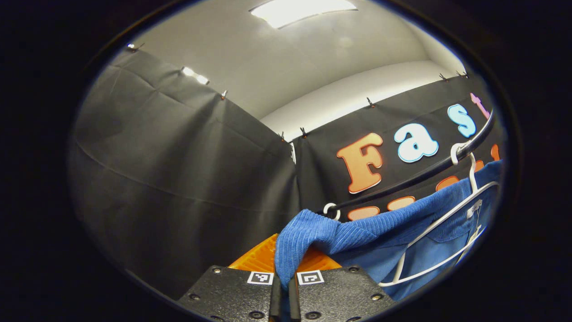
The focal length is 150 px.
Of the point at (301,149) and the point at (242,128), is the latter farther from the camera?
no
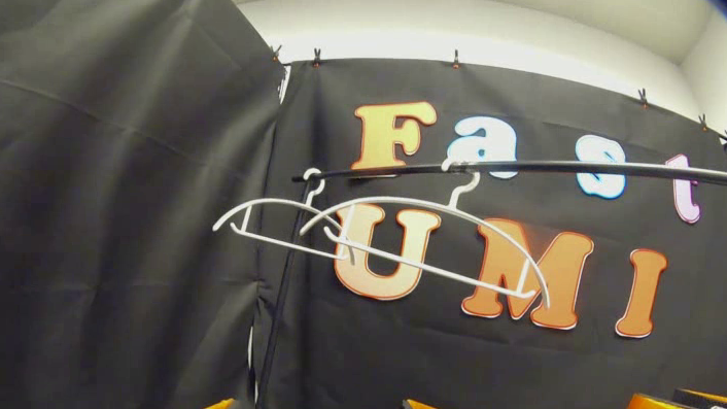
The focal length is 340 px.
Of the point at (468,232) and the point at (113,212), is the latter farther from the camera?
no
